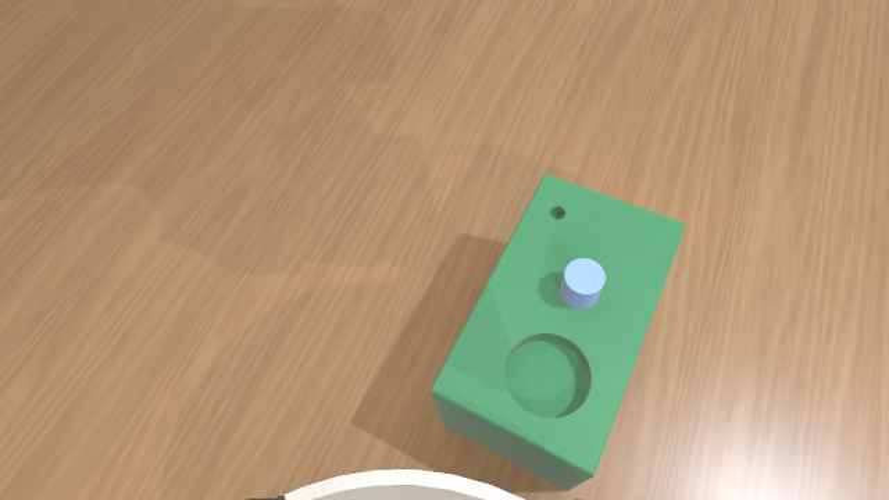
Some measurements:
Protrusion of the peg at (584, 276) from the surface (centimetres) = 1.0cm
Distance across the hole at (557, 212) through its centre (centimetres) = 0.5cm
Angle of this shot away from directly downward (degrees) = 29 deg
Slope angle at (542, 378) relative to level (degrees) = 0 deg
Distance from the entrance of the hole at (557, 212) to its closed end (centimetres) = 0.4cm
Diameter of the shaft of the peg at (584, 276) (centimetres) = 1.0cm
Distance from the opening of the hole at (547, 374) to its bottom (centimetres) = 0.6cm
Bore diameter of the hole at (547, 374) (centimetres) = 2.2cm
